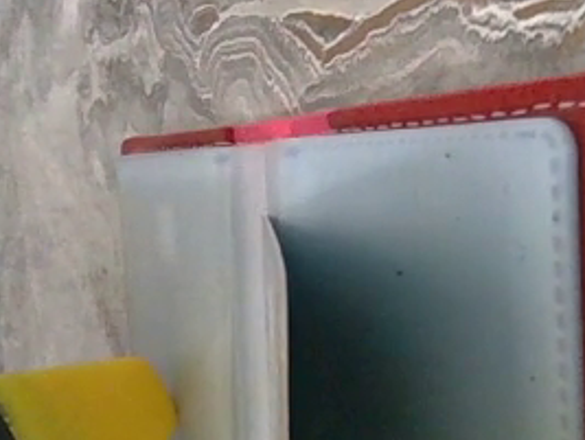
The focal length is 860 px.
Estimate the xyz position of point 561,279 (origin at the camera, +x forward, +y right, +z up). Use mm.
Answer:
(73, 23, -5)

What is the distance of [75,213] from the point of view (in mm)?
302

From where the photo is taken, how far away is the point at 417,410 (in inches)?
3.69

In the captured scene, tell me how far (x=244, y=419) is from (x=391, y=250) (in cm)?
5.3

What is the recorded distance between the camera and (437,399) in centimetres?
9.1

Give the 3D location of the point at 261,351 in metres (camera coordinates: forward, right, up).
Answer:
(0.131, -0.005, -0.020)

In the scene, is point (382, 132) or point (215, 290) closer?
point (382, 132)

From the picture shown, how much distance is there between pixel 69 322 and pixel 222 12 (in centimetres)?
19.6

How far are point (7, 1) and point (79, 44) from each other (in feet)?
0.636

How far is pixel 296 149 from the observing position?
118 mm

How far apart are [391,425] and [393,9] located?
50 millimetres

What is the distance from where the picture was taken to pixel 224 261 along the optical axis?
5.60 inches

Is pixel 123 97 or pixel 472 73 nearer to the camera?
pixel 472 73

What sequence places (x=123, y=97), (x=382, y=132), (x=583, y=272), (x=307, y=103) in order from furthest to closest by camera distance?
(x=123, y=97) > (x=307, y=103) > (x=382, y=132) > (x=583, y=272)

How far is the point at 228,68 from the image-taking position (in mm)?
156

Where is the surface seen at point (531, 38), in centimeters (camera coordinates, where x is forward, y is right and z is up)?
(8.3, 2.3, 1.7)

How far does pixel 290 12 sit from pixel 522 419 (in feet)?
0.248

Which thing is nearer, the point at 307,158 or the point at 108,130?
the point at 307,158

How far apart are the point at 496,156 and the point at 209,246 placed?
3.04 inches

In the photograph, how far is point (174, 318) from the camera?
0.169m

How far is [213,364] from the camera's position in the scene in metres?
0.150

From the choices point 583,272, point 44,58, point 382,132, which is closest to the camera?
point 583,272

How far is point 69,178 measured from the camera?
0.308 meters
